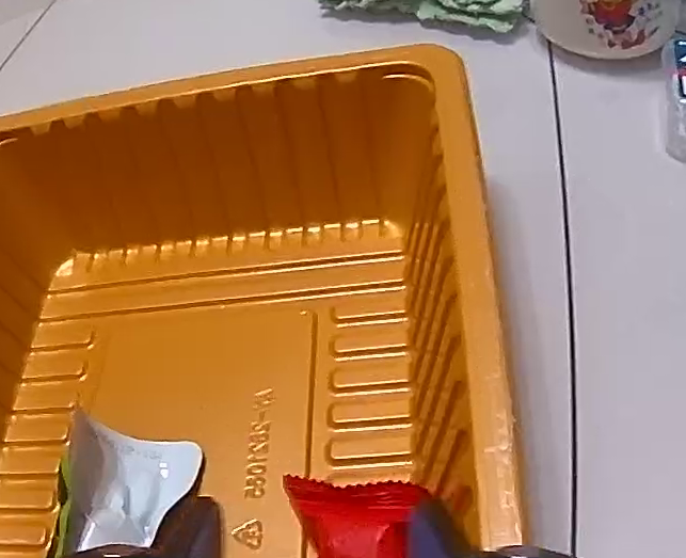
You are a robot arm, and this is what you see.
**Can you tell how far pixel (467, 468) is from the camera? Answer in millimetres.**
Close to 185 mm.

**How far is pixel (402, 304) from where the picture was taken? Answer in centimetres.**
Depth: 30.0 cm.

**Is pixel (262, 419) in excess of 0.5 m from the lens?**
No

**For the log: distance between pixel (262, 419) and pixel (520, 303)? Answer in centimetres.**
Roughly 10.5 cm in a straight line.

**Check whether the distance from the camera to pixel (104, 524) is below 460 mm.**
Yes

